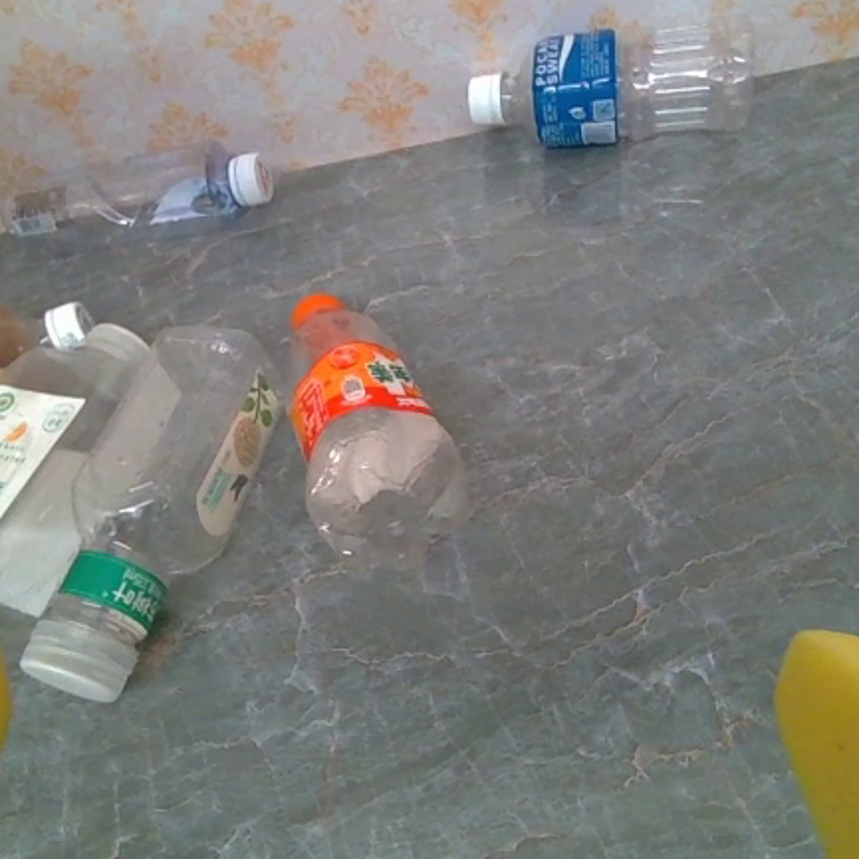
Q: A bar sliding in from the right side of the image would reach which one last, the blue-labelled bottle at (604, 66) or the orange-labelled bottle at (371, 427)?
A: the orange-labelled bottle
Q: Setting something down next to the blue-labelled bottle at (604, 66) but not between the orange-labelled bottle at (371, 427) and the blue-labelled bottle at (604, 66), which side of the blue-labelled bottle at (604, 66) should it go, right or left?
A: right
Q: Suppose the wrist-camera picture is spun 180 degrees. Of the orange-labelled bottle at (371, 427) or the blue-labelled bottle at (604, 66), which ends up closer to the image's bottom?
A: the blue-labelled bottle
